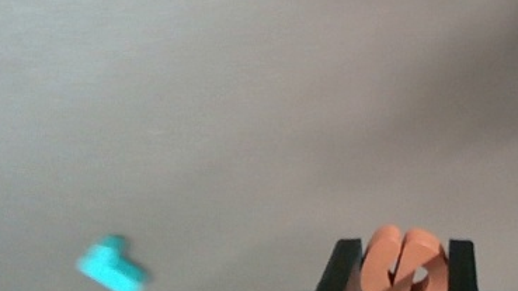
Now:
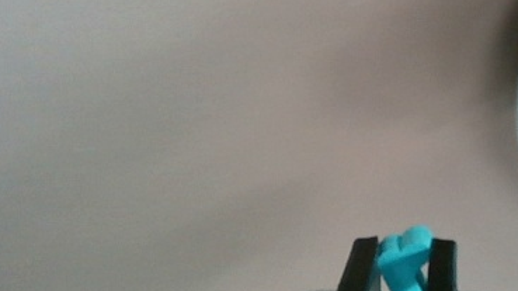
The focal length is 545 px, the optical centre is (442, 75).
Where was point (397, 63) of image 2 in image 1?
[476, 22]
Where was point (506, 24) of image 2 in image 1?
out of view
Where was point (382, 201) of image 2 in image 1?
[469, 181]
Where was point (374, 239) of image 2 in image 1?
on the gripper
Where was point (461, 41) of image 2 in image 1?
out of view
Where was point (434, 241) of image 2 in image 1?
on the gripper
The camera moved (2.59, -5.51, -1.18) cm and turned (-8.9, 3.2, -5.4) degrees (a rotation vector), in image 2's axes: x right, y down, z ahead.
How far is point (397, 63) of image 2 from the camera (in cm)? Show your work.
Match in image 1: (476, 22)
Lens distortion: small
Corrected for the turn = (476, 22) rotated by (8.9, -3.2, 5.4) degrees = (455, -63)
Shift in y = -63 − 63 = -126 px
Pixels from centre = -63 − 75 = -138 px
Depth = (focal length × move down − pixels from centre × move ahead) / shift = (545 × (-5.51) − (-138) × (-1.18)) / (-126) = (-3002.95 − 162.84) / (-126) = -3165.79 / (-126) = 25.1 cm
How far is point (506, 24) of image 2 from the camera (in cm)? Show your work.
Match in image 1: out of view, so can't triangulate
Estimated depth ≈ 25.1 cm
